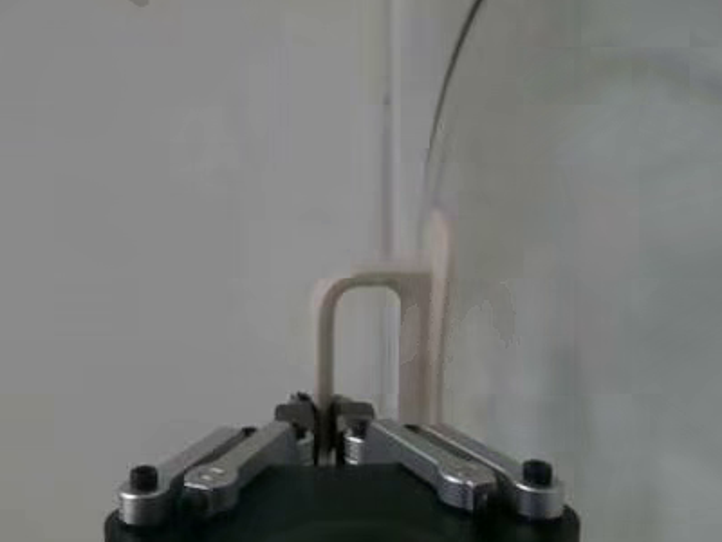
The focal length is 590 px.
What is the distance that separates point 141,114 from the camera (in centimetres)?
54.6

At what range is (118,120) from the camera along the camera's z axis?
1.783 feet

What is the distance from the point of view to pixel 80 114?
1.762ft

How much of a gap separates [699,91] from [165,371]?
0.53m

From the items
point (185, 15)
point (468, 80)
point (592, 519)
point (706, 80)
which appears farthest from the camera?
point (185, 15)

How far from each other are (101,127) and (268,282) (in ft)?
0.72

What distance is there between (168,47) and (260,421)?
38.5 centimetres

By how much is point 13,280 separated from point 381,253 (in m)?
0.37

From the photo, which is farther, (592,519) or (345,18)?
(345,18)

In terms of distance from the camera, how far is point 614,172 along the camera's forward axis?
0.705 ft

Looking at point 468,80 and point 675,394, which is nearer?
point 675,394

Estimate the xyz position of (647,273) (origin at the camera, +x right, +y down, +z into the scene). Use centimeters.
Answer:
(9.0, 0.1, 20.1)

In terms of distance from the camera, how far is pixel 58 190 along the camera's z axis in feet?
1.79

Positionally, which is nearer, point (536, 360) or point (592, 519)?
point (592, 519)

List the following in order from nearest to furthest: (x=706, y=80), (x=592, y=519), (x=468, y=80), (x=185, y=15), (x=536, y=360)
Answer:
(x=706, y=80)
(x=592, y=519)
(x=536, y=360)
(x=468, y=80)
(x=185, y=15)

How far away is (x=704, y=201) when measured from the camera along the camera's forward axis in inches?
6.86

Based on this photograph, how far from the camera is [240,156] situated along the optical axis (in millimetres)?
568

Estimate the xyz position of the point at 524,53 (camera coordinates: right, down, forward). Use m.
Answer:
(0.073, -0.099, 0.280)

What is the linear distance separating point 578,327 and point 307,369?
1.325ft

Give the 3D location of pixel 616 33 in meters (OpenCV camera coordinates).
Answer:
(0.085, -0.080, 0.210)

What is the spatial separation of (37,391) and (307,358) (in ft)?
0.93

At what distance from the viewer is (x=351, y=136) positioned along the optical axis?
58.1cm

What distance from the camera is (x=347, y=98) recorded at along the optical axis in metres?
0.57
